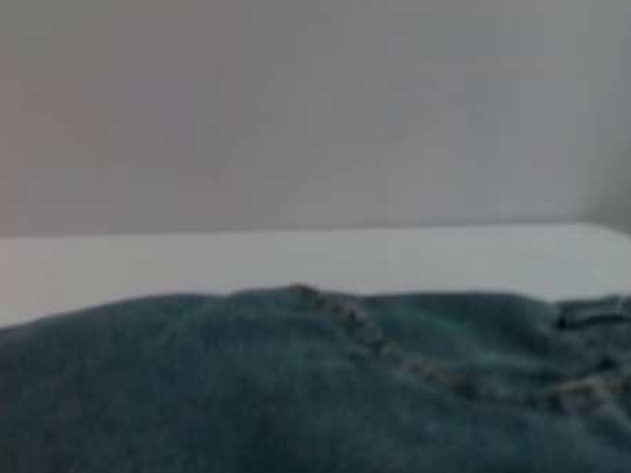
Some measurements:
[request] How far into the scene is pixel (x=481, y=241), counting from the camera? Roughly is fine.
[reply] Roughly 59 cm.
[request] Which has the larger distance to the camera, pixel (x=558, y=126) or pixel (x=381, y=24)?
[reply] Pixel (x=558, y=126).
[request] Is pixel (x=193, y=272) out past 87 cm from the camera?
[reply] Nope.
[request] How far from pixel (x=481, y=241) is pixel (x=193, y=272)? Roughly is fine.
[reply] Roughly 25 cm.
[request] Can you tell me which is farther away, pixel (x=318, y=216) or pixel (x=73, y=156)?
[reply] Pixel (x=318, y=216).
